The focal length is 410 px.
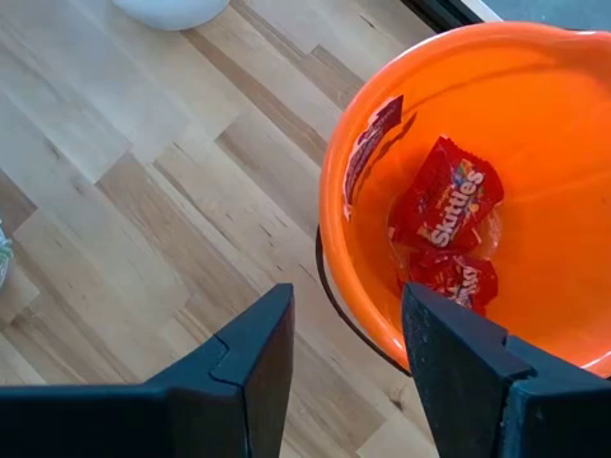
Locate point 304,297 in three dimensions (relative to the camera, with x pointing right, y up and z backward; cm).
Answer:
(0.0, -5.2, -31.3)

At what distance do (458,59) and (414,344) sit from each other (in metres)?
0.15

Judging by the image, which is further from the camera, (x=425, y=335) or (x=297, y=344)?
(x=297, y=344)

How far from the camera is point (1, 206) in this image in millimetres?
330

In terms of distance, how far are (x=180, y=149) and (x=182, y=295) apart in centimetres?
11.4

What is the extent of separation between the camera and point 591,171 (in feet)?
0.72

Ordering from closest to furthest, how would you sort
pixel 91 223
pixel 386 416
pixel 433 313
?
1. pixel 433 313
2. pixel 386 416
3. pixel 91 223

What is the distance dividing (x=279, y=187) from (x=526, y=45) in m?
0.19

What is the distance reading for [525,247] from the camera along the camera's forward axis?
0.28 meters

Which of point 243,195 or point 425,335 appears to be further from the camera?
point 243,195

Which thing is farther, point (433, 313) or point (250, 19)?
point (250, 19)

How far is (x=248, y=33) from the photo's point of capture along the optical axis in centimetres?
33.0

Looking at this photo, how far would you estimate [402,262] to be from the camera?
299 millimetres

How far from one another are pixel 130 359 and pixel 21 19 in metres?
0.29

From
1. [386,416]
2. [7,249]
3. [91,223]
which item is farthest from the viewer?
[91,223]

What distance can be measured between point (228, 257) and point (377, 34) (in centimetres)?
21.1

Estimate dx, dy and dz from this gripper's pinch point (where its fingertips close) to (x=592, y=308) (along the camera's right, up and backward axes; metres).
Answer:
(0.131, -0.022, -0.092)

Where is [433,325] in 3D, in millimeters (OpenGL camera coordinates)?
(26, -20, -83)

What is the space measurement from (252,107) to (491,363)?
29.6 cm

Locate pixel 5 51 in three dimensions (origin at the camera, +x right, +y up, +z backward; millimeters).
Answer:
(-245, 145, -339)

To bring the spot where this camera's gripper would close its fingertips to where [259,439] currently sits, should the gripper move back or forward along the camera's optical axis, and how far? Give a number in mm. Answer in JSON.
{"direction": "back", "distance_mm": 42}

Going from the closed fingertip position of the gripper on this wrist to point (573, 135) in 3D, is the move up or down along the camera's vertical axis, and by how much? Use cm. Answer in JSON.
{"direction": "up", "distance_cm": 6.9}

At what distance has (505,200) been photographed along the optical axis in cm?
29.1

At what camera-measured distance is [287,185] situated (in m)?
0.32

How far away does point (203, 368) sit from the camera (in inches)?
2.46

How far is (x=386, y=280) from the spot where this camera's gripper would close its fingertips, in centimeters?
18.7

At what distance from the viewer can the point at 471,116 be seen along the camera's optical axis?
0.24 m
